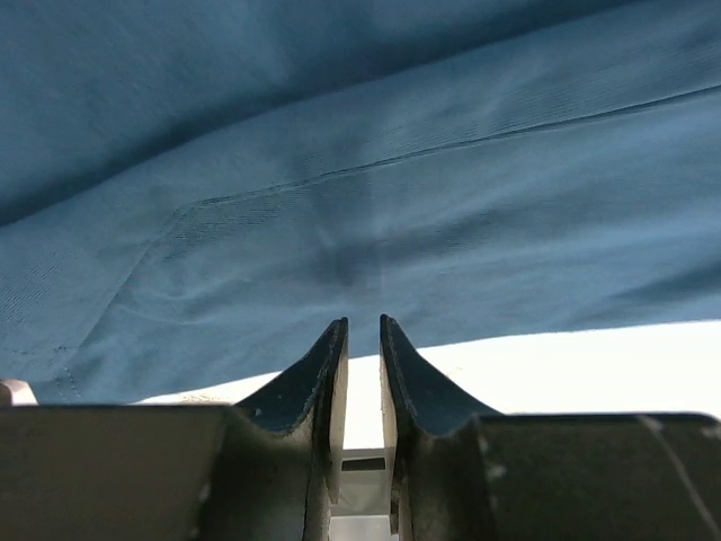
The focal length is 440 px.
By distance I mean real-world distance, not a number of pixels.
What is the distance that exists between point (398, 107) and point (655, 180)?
0.080 metres

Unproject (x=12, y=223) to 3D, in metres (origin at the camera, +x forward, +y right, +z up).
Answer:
(0.131, -0.106, 0.015)

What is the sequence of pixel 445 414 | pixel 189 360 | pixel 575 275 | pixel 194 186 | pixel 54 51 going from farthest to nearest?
pixel 189 360
pixel 575 275
pixel 194 186
pixel 54 51
pixel 445 414

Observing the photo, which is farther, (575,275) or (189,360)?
(189,360)

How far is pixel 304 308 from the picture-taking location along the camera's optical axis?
0.175 metres

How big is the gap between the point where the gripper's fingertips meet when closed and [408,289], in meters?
0.027

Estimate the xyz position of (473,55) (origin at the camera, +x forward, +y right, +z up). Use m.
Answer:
(0.101, 0.025, 0.050)

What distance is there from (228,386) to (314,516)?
16.7cm

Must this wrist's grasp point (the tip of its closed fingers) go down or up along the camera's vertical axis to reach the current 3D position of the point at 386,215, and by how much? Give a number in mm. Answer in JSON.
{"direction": "up", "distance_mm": 36}

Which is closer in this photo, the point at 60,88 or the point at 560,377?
the point at 60,88

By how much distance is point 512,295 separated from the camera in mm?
169

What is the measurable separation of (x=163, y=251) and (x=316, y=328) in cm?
6.8

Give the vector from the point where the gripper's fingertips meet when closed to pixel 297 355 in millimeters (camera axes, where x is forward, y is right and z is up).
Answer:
(53, -30, -19)

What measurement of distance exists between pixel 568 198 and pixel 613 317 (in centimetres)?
7.4

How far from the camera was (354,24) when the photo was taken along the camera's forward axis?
0.096 m

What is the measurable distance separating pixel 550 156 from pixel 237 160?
8.6 centimetres

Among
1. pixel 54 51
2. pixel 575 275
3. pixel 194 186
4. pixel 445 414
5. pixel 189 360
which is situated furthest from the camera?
pixel 189 360

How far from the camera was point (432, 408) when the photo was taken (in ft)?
0.245

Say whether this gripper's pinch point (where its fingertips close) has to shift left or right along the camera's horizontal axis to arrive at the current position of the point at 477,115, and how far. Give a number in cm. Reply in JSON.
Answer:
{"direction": "right", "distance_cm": 3.0}

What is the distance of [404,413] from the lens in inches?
2.84

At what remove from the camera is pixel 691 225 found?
142 mm

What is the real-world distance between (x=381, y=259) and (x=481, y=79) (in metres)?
0.068

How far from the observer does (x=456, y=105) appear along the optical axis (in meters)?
0.111

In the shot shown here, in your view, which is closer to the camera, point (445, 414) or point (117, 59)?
point (445, 414)

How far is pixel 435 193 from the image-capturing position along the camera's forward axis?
13.2 cm

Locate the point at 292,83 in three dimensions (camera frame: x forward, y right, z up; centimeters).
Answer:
(10.6, -1.8, 4.6)

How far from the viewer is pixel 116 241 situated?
13.8cm
